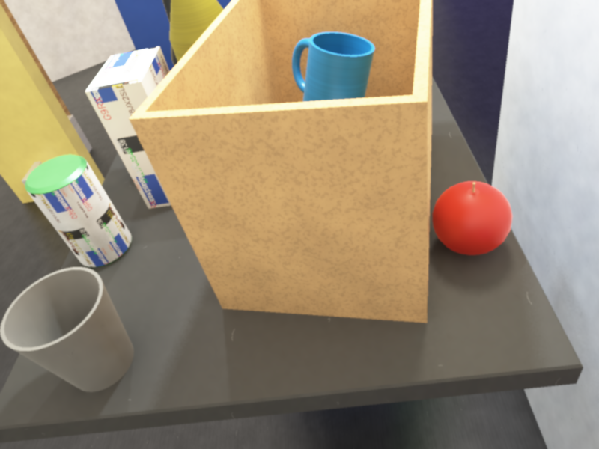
depth to the can at (79, 209) (meters) ... 0.491
estimated depth of the cup at (58, 313) (meters) ... 0.430
farther from camera (the surface at (344, 403) vs the mug at (333, 67)) ... mug at (333, 67)
Euclidean distance the cup at (58, 313) to the mug at (333, 67) (meters) ... 0.351
closer: the surface at (224, 225) or the surface at (540, 283) ... surface at (224, 225)
foreground pick, the surface at (47, 123) vs the surface at (369, 149) ... surface at (369, 149)
the surface at (478, 188) distance from viewpoint (meters) ... 0.429
